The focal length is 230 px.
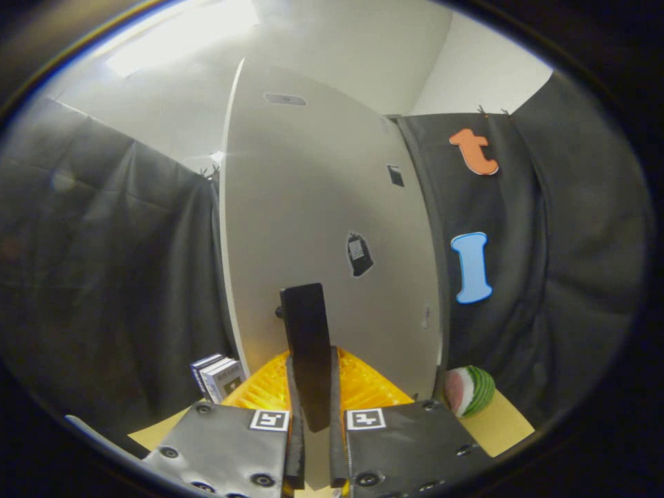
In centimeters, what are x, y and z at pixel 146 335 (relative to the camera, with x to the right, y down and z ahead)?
(-63.9, 33.9, 53.1)

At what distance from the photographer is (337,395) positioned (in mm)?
83

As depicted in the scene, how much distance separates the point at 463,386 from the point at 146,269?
1.16m

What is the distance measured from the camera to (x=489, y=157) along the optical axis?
0.74 m

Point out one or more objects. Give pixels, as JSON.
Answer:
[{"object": "shoe cabinet", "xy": [315, 207]}, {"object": "black cloth wall", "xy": [93, 277]}]

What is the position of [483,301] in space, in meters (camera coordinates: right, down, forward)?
(0.623, 0.237, 0.750)

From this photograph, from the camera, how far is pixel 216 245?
0.99 meters

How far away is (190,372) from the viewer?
65.9cm

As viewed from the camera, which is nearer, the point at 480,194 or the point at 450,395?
the point at 450,395

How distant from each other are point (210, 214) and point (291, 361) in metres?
1.09

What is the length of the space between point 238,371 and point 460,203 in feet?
3.66

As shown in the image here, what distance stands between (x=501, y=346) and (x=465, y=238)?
58.5 cm

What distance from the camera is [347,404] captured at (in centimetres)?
7.6

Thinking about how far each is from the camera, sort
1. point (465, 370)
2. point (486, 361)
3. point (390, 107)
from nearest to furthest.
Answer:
point (465, 370) < point (486, 361) < point (390, 107)

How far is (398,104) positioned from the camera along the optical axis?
1.97 m

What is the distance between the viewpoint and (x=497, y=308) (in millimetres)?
721

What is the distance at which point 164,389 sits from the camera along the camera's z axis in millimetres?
498
